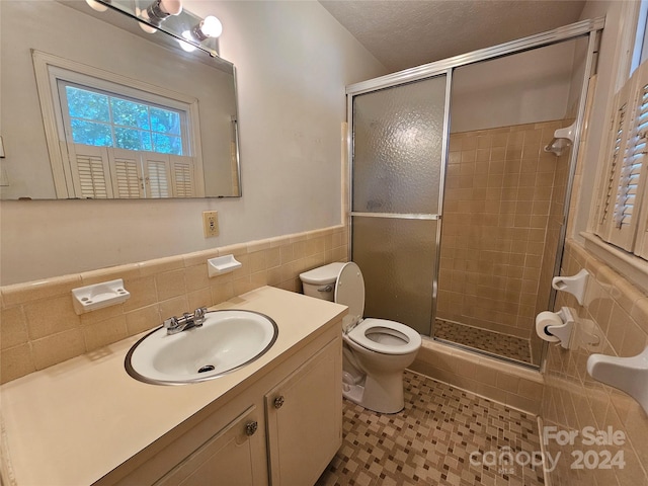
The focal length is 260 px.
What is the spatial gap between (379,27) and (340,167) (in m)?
0.97

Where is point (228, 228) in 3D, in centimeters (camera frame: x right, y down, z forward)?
(-45, -7, 126)

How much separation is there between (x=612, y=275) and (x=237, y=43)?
1.61 m

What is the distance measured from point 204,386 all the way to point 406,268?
163 centimetres

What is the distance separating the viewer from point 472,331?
247 centimetres

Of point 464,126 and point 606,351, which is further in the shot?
point 464,126

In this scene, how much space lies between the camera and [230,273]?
4.10 ft

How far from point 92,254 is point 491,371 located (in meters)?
2.14

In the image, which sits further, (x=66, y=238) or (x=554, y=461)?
(x=554, y=461)

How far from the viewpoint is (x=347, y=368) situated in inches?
70.3

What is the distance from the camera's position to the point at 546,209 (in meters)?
2.10

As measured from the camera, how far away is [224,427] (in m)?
0.69

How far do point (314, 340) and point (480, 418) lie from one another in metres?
1.29

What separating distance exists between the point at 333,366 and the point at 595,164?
1418 mm

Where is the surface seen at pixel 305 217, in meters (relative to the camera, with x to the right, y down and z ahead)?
(-0.12, -0.17, 1.70)

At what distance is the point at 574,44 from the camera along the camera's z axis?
1.89m

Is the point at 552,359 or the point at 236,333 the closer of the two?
the point at 236,333

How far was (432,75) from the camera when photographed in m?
1.68

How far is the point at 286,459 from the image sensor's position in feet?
2.98

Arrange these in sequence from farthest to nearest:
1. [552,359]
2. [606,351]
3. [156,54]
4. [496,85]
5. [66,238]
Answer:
1. [496,85]
2. [552,359]
3. [156,54]
4. [66,238]
5. [606,351]

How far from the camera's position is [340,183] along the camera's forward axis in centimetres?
204

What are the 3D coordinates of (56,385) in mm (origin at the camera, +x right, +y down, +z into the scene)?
(-717, 381, 709)

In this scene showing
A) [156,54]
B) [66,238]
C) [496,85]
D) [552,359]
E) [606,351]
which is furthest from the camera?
[496,85]
